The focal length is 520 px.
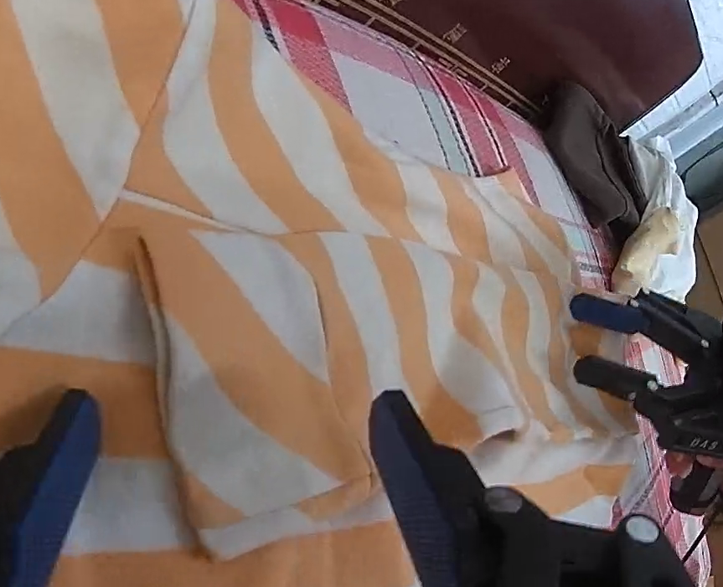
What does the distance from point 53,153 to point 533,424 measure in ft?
0.760

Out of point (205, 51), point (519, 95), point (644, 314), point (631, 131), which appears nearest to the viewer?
point (205, 51)

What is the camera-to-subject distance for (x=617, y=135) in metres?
0.498

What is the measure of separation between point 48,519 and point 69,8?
135 millimetres

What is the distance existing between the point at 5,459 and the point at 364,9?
33.9 centimetres

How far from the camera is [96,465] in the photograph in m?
0.103

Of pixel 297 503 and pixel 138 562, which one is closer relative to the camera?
pixel 138 562

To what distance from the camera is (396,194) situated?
0.748 ft

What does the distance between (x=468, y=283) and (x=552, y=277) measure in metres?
0.106

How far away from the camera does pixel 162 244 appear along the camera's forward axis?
0.430 feet

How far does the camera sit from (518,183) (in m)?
0.341

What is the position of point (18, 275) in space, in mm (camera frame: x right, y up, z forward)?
(-77, 4, 98)

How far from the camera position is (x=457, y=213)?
25.8cm

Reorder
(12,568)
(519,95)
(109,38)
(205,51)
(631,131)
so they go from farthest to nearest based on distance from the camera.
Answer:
(631,131) → (519,95) → (205,51) → (109,38) → (12,568)

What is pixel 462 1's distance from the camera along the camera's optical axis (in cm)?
33.7

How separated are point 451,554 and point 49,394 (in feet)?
0.298

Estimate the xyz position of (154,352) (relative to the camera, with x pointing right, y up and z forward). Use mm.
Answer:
(-52, -16, 124)

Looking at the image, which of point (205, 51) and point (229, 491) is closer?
point (229, 491)

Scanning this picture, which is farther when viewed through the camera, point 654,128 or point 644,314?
point 654,128

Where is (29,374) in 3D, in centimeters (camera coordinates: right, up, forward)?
(-7.3, -1.9, 9.7)

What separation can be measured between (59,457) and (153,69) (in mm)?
114

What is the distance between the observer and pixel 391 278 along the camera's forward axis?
0.653ft

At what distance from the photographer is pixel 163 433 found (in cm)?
11.8
